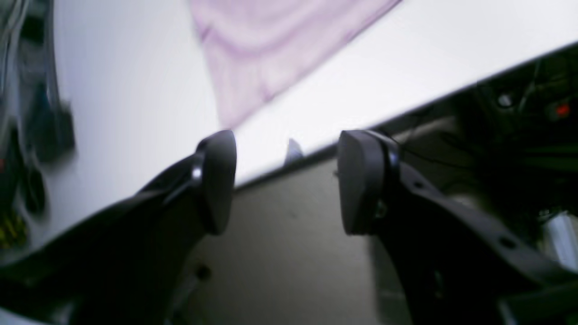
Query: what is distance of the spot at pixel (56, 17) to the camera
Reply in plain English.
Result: The camera is separated from the spot at pixel (56, 17) by 46.0 centimeters.
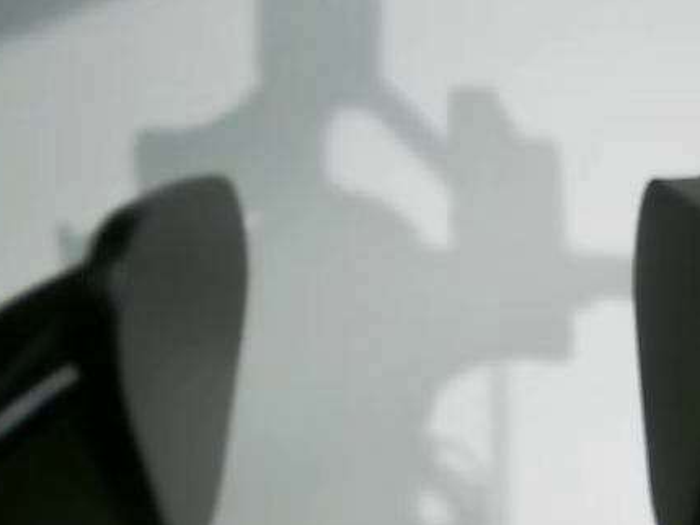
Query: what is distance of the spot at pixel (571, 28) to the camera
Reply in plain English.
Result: The camera is separated from the spot at pixel (571, 28) by 29.3 centimeters.
